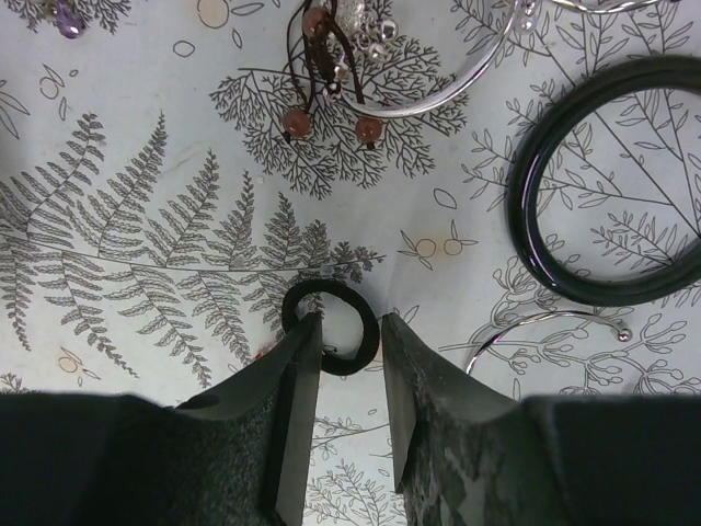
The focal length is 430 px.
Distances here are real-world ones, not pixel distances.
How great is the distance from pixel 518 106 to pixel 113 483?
5.23 inches

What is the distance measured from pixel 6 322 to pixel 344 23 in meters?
0.17

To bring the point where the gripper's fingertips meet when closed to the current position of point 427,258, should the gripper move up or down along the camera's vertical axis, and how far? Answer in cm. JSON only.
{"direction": "up", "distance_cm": 2.2}

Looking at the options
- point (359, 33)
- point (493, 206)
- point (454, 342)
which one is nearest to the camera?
point (359, 33)

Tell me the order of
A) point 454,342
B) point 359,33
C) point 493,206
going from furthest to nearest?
point 454,342
point 493,206
point 359,33

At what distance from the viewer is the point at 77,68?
0.421 ft

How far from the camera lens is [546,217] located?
139 mm

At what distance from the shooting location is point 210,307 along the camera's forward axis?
0.16m

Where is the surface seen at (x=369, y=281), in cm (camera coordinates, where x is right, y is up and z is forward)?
(0.5, -0.5, 15.1)

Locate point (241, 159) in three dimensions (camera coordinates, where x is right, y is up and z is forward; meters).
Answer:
(-0.036, 0.035, 0.137)

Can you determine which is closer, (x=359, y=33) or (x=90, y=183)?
(x=359, y=33)

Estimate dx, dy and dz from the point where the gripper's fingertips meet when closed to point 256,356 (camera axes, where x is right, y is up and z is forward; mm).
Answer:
(-36, -15, 13)

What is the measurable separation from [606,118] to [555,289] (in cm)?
5.5

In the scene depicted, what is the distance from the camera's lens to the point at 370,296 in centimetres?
15.3

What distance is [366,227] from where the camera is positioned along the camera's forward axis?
0.470ft

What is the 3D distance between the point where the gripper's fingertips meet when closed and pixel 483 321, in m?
0.05

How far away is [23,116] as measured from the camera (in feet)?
0.44

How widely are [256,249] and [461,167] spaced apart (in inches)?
2.88

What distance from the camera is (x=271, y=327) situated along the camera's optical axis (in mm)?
160

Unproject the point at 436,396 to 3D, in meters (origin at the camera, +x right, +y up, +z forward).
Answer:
(0.015, -0.023, 0.076)

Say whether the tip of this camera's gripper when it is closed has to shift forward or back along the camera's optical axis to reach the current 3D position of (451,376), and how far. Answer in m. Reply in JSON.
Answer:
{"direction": "back", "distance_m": 0.060}

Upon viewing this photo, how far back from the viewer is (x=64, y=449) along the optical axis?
1.23 inches

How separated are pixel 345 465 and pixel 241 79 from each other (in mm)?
156

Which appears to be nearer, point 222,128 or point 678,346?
point 222,128

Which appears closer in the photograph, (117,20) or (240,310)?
(117,20)

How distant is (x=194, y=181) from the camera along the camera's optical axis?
14.0 centimetres

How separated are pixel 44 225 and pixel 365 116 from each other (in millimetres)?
118
